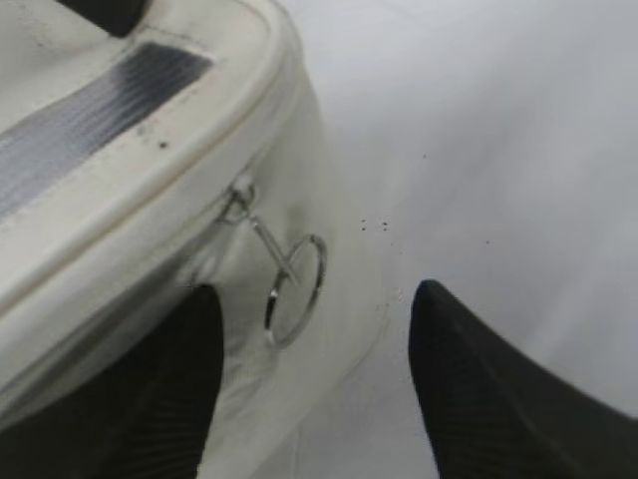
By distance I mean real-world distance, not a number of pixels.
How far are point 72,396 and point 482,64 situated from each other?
0.188 m

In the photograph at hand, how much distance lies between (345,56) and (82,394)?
19.0 centimetres

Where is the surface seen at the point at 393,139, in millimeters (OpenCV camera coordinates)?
(29, -33, 199)

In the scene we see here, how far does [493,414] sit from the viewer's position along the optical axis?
0.071m

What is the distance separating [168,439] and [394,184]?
0.134 meters

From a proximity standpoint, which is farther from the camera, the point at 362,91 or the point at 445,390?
the point at 362,91

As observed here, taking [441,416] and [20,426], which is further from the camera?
[441,416]

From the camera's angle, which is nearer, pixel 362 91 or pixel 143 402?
pixel 143 402

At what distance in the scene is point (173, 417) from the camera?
86mm

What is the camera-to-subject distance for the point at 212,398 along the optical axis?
11.2cm

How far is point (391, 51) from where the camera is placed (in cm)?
22.0

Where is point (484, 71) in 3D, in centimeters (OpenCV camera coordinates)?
(6.7, -6.1, 20.1)

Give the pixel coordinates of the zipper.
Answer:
(272, 247)

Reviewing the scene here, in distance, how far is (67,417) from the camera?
0.069 meters

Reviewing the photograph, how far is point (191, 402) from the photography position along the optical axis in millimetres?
96

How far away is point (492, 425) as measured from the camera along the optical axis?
0.071 metres

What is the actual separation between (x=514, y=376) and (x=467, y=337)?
0.042 feet

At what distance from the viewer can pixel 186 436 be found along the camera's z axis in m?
0.094
